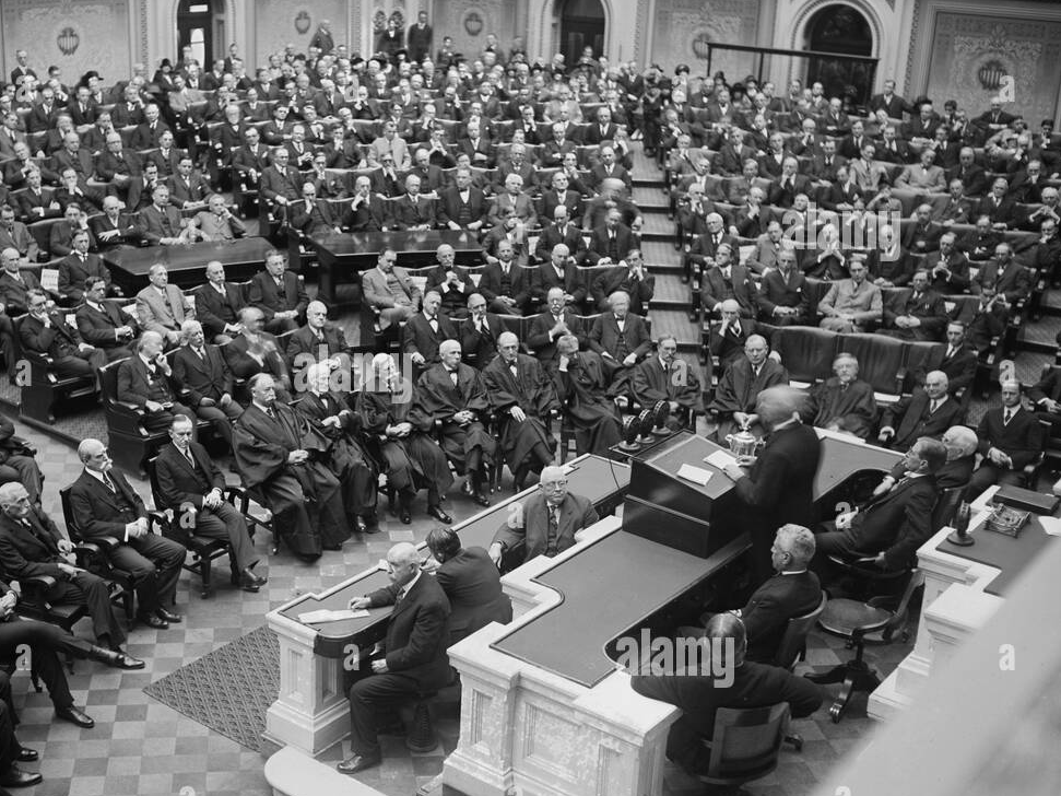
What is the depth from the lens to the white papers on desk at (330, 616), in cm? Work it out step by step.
Edge pixels: (301, 622), (367, 609)
Real size across the view ≈ 36.1 cm
Size in the image = √((367 - 301)² + (622 - 609)²) = 67 px
Focal length ≈ 1260 px
Distance from the camera = focal length · real size / size in the image = 1260 · 36.1 / 67 = 678.9 cm
